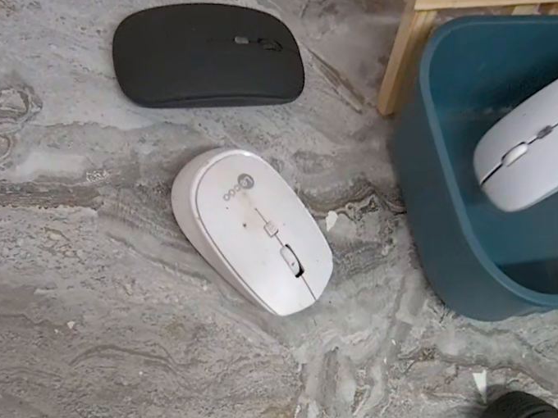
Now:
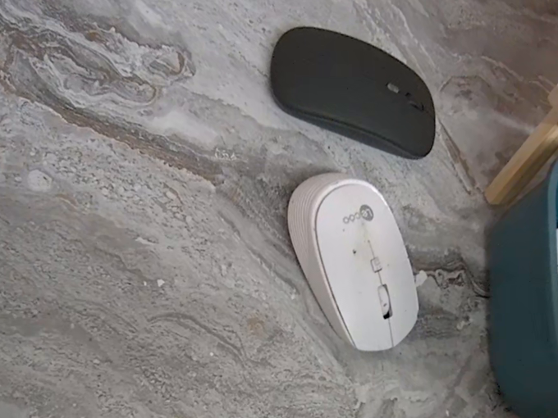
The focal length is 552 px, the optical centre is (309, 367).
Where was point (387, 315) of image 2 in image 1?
[300, 273]
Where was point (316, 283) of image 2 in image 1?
[221, 267]
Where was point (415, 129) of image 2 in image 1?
[280, 72]
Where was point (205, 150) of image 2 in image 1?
[76, 178]
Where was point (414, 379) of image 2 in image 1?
[351, 321]
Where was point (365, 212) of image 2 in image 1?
[244, 181]
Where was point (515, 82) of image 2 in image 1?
out of view
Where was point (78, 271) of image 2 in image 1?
out of view
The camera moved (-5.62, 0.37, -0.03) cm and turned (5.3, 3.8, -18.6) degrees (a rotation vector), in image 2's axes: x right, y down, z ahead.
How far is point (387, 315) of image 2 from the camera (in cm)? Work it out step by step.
Same point in image 1: (300, 273)
Lens distortion: small, but non-square pixels can throw off triangulation
Estimated depth ~ 30.1 cm
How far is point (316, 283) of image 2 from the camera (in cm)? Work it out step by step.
Same point in image 1: (221, 267)
Lens distortion: small, but non-square pixels can throw off triangulation
Estimated depth ~ 29.5 cm
